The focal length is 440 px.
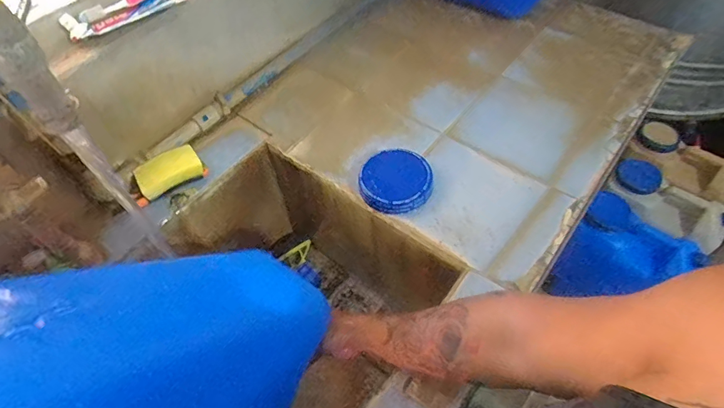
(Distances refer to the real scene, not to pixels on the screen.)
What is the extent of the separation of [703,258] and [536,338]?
99.4cm

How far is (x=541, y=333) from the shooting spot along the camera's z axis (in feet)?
1.231

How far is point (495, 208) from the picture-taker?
26.56 inches

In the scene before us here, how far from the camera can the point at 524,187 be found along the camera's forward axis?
0.697m

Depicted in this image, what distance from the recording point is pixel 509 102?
0.804 m

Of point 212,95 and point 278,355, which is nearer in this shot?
point 278,355

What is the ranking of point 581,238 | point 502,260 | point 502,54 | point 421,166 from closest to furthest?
1. point 502,260
2. point 421,166
3. point 502,54
4. point 581,238

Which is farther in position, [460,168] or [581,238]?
[581,238]

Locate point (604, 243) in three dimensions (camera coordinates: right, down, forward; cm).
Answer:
(63.1, 10.2, 114.0)

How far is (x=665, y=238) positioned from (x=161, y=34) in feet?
4.058

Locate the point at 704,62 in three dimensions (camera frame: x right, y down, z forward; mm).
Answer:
(925, -381, 1185)

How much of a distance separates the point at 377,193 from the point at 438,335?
10.31 inches

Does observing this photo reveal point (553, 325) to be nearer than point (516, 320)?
Yes

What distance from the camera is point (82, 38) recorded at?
626 mm

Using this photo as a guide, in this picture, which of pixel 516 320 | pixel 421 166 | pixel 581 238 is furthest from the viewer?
pixel 581 238

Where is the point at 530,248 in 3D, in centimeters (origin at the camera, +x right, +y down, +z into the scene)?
(24.3, 6.4, 63.2)

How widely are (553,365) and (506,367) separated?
80 mm

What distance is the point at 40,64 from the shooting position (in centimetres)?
30.3

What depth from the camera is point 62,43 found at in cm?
62.0

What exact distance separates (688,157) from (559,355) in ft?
3.934

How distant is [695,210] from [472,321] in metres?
1.059

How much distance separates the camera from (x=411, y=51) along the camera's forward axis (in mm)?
906

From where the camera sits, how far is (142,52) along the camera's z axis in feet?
2.193
